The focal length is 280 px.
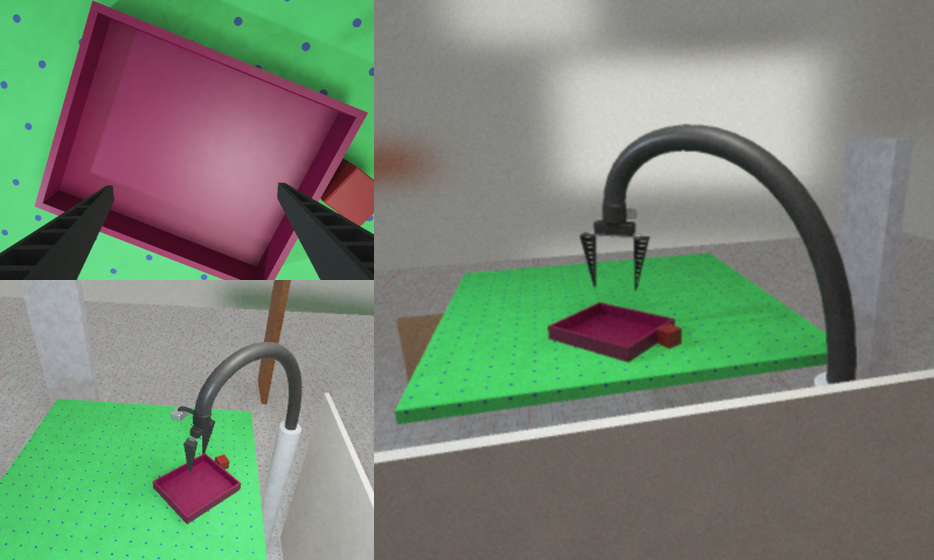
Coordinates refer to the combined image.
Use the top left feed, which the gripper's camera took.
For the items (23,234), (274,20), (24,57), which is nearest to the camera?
(274,20)

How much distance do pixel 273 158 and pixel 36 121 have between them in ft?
0.76

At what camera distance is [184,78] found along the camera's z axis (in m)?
0.26

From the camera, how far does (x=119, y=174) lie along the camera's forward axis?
280 mm

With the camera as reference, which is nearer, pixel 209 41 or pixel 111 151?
pixel 209 41

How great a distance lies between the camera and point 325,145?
0.830 ft

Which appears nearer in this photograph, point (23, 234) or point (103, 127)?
point (103, 127)

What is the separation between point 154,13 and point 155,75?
0.05m

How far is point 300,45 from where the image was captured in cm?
24.5

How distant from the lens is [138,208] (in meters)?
0.29

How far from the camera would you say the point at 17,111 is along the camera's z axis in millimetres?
276

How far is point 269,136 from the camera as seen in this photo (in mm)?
262

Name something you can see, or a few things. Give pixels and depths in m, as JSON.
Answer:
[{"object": "block", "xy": [350, 193], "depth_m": 0.232}, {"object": "tray", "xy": [190, 147], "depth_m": 0.269}]

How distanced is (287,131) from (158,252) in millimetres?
163

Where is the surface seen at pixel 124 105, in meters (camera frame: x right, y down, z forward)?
(-0.058, -0.032, 0.264)

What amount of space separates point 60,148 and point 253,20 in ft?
0.66

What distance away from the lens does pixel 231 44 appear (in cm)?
24.8

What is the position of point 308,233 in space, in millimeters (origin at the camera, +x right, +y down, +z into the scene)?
(50, 39, 116)
